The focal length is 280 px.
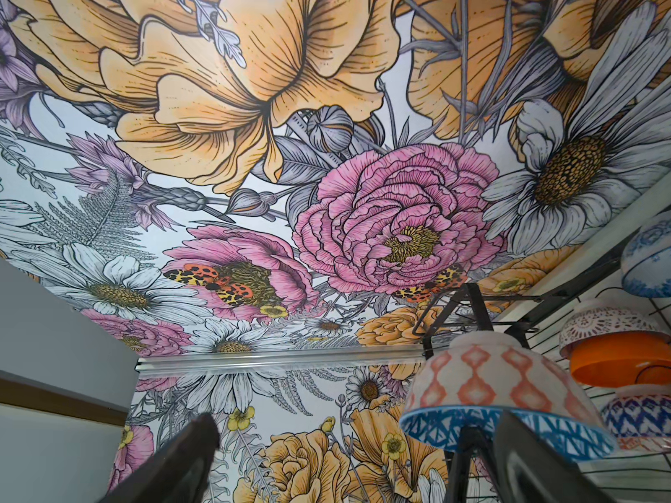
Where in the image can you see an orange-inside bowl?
(625, 364)

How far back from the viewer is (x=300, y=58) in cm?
25.8

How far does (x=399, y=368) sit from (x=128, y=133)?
80.4 cm

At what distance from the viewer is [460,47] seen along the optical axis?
0.25 m

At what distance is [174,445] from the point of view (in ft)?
0.24

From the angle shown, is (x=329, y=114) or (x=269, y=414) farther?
(x=269, y=414)

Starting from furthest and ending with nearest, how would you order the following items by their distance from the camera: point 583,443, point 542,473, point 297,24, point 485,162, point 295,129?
point 485,162 → point 295,129 → point 297,24 → point 583,443 → point 542,473

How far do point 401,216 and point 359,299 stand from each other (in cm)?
24.8

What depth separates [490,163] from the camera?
340mm

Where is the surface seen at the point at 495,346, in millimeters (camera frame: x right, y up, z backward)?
(90, -50, -150)

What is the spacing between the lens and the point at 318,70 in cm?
26.5

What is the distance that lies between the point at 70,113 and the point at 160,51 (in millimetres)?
120

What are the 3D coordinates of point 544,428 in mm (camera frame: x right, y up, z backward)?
(142, -112, -175)

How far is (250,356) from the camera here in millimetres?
817

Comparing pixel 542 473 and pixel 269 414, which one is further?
pixel 269 414

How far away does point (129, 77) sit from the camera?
272 mm

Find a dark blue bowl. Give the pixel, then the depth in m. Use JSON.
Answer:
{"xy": [665, 423], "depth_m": 0.255}

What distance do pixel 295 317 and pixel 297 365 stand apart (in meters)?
0.23

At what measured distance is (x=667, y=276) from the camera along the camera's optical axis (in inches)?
12.12
